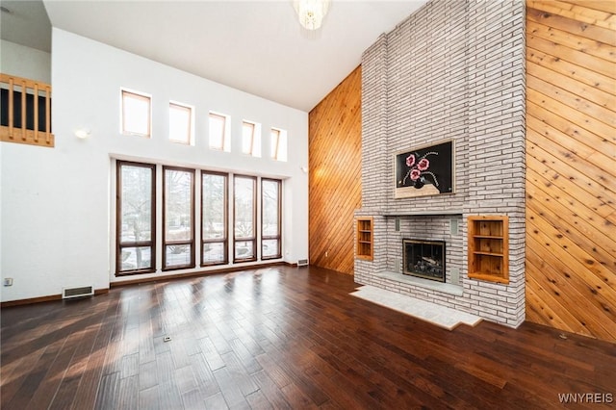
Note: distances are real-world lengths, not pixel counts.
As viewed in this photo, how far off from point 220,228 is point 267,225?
1.31 metres

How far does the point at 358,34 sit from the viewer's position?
4.84 meters

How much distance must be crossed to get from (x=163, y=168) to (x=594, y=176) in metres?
7.09

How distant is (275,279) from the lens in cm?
522

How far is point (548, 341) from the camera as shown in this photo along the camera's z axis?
8.54 ft

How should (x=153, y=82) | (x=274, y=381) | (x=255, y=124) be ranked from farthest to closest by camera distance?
(x=255, y=124) → (x=153, y=82) → (x=274, y=381)

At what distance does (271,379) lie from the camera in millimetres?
2004

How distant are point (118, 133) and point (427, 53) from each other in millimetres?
6013

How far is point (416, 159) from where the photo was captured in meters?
4.33

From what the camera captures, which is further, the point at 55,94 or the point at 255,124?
the point at 255,124

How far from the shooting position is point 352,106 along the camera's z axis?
5.77 metres

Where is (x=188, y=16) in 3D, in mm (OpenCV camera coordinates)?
(-2125, -3337, 4168)

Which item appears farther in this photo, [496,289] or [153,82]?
[153,82]

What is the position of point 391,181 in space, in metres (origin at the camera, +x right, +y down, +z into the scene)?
(1.68, -0.48, 4.75)

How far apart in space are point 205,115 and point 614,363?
7.24 m

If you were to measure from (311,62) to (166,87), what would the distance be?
128 inches

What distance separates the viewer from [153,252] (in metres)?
5.21

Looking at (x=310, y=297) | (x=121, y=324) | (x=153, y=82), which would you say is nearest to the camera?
(x=121, y=324)

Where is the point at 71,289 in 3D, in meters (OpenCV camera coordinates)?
(-4.10, 1.46, 4.08)

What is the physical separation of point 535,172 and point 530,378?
7.78ft

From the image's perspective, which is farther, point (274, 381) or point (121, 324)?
point (121, 324)

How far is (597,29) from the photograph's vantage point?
8.73ft

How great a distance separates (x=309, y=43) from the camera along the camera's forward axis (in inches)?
194
